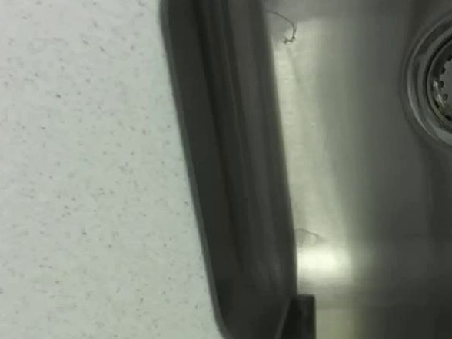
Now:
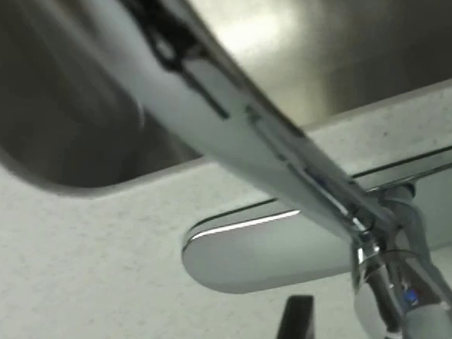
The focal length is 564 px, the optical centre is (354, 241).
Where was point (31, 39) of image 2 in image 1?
[242, 221]
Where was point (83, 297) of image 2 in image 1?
out of view
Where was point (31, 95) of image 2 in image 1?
[233, 266]
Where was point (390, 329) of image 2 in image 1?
out of view
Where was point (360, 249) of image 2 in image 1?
out of view
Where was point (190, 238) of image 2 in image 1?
out of view
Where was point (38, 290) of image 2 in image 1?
out of view
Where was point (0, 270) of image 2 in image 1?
out of view
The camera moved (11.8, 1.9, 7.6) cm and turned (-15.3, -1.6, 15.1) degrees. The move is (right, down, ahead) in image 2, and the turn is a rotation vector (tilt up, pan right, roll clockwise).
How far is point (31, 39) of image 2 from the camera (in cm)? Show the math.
Same point in image 1: (242, 221)
Lens distortion: small
Without the rotation = (242, 221) rotated by (15.3, 1.6, -15.1) degrees = (232, 97)
Parallax in x = 232 - 31 = 201 px
Pixels from centre = 232 - 354 = -122 px
Depth = (focal length × move right - pixels from centre × move ahead) / parallax = (564 × 11.8 - (-122) × 7.6) / 201 = (6655.2 - (-927.2)) / 201 = 7582.4 / 201 = 37.7 cm
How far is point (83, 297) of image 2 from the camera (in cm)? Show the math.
Same point in image 1: out of view, so can't triangulate
Estimated depth ≈ 37.5 cm
